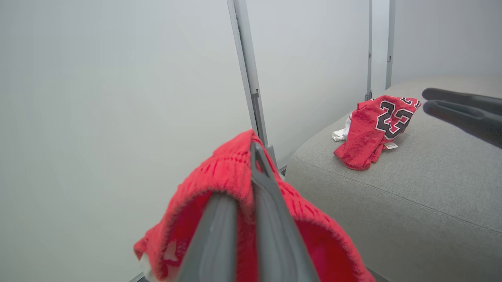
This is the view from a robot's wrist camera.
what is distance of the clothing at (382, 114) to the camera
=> 43.7 centimeters or so.
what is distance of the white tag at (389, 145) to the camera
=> 44.5 centimeters or so.
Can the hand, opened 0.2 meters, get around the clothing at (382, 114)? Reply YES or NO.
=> YES
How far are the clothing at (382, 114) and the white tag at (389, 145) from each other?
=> I get 7.5 centimeters.
